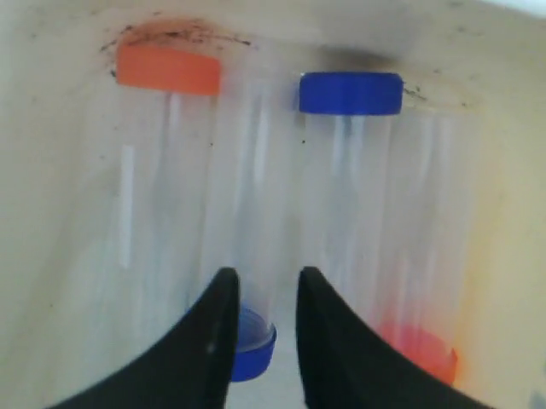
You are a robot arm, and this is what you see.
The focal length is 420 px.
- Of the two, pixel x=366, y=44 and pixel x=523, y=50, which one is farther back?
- pixel x=366, y=44
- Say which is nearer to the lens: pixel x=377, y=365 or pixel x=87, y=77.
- pixel x=377, y=365
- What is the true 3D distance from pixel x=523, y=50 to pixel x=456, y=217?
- 8.4 cm
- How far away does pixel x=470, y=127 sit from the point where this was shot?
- 15.4 cm
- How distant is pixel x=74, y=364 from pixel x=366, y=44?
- 17.6 cm
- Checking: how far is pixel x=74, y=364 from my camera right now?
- 18.6 cm
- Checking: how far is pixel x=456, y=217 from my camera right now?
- 16.3 cm
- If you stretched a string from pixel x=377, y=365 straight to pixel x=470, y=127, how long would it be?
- 11.2 cm
